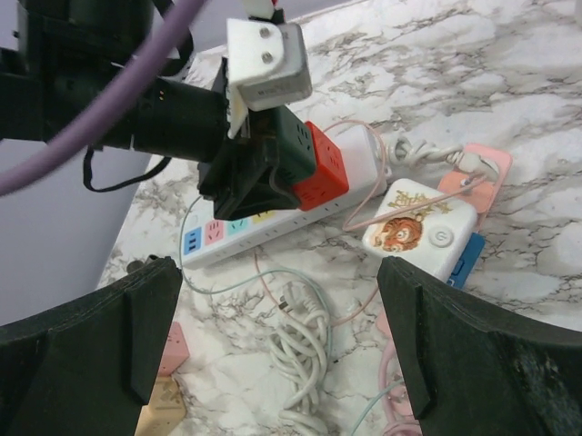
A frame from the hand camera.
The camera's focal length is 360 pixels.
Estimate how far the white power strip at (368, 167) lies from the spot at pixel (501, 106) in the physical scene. 16.1 cm
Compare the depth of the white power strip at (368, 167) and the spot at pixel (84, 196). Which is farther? the spot at pixel (84, 196)
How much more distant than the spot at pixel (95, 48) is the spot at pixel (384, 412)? 12.3 cm
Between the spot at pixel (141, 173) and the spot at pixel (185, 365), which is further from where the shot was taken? the spot at pixel (141, 173)
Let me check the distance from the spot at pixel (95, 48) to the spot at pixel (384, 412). 36.5 cm
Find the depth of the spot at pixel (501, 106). 37.5 cm
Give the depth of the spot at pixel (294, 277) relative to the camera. 43.8 cm
